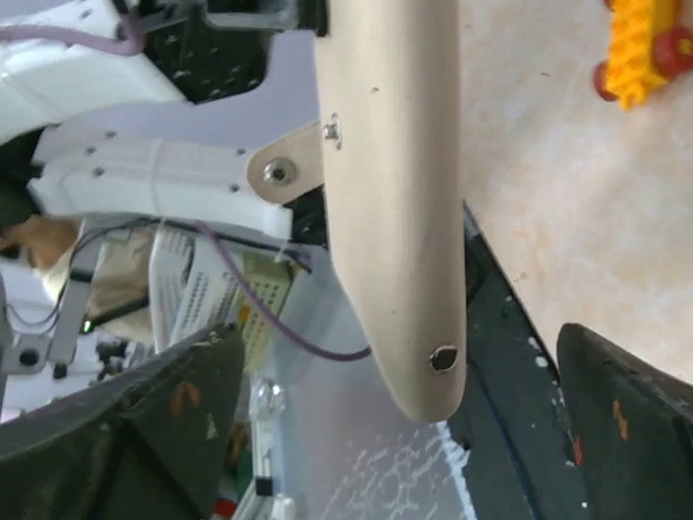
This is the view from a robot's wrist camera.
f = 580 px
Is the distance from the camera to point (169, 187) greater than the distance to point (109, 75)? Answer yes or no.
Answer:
yes
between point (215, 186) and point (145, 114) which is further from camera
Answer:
point (145, 114)
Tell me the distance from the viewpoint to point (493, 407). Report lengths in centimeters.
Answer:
41.5 cm
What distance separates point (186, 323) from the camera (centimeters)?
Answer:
95.3 cm
